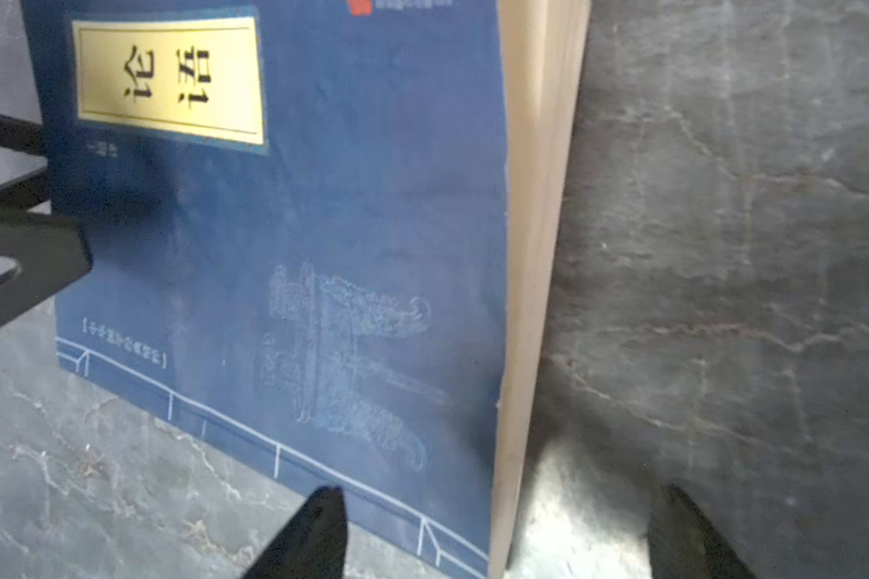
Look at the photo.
lateral/vertical alignment correction for the navy book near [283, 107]
Answer in centimeters. Leave out the unit. Use signs: + is right and down.
-5.1, -5.5
What is the Euclidean distance from the gripper fingertips to the pale-yellow label (centimeters)? Leave out the unit.
13.8
In gripper-forward terms, how far away is the navy book from the tips (centimeters)? Leave out the unit.
6.0
